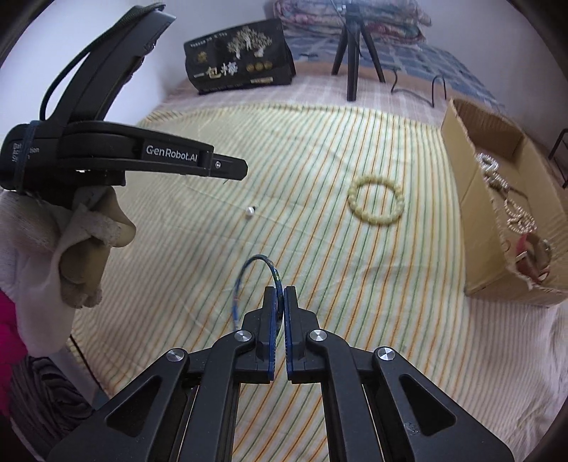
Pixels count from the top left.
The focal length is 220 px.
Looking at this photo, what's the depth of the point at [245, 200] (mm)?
Somewhere near 227 mm.
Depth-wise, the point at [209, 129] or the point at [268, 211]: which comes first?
Pretty sure it's the point at [268, 211].
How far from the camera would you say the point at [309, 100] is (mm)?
Depth: 316 mm.
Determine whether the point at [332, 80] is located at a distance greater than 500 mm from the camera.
No.
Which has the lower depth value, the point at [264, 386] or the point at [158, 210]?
The point at [264, 386], it seems.
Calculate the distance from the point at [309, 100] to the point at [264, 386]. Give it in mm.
Looks like 392 mm.
